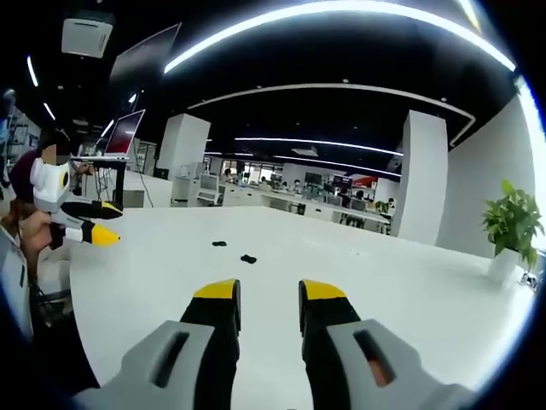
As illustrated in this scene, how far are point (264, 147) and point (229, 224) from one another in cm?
469.2

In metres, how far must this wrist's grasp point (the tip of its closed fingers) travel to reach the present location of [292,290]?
0.174

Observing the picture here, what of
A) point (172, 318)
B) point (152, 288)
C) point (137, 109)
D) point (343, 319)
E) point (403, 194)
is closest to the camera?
point (343, 319)

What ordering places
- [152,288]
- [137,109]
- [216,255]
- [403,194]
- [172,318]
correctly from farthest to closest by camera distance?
[137,109] > [403,194] > [216,255] > [152,288] > [172,318]

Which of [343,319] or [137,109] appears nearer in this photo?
[343,319]

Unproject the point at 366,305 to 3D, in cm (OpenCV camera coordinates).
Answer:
(15.8, 17.1, 23.4)

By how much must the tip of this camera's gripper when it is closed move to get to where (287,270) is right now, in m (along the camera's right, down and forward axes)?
(0.021, 0.082, 0.219)

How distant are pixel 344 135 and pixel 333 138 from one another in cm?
33.2

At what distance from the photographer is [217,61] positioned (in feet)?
7.701

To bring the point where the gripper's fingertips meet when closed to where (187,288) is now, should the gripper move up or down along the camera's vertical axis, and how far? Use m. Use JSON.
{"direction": "down", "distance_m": 0.071}

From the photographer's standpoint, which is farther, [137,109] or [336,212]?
[137,109]

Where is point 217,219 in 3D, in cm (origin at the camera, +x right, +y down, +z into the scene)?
(-20.8, 6.4, 66.3)

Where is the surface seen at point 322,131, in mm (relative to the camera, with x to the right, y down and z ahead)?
(1341, -1922, 4437)

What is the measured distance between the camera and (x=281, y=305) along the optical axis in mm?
231

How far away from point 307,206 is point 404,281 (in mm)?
2384

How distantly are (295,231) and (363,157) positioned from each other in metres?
4.764

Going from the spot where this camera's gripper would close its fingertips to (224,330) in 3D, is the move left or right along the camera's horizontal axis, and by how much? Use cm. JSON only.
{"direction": "left", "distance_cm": 3.1}

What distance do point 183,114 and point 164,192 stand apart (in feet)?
11.657

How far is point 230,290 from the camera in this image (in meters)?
0.089

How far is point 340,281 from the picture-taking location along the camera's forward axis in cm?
31.9

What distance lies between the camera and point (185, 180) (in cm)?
443.5

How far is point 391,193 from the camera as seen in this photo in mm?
4260

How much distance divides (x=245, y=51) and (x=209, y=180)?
2.581 meters

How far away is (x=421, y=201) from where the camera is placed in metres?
1.907

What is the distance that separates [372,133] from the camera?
147.42 inches

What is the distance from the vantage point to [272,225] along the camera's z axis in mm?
748

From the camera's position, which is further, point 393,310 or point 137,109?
point 137,109
